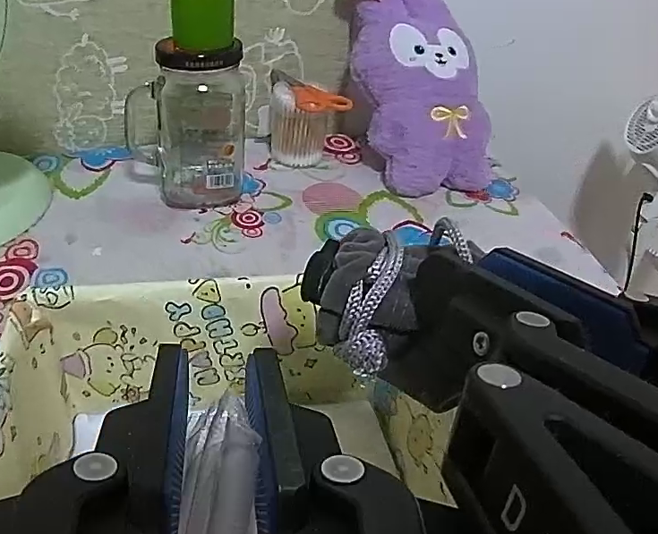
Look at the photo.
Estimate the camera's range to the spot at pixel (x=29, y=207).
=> 422 mm
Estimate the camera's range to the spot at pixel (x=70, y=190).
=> 469 mm
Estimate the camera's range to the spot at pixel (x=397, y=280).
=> 146 mm
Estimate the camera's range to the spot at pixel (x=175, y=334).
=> 248 mm
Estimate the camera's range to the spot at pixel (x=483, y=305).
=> 120 mm
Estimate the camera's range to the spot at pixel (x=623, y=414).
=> 75 mm
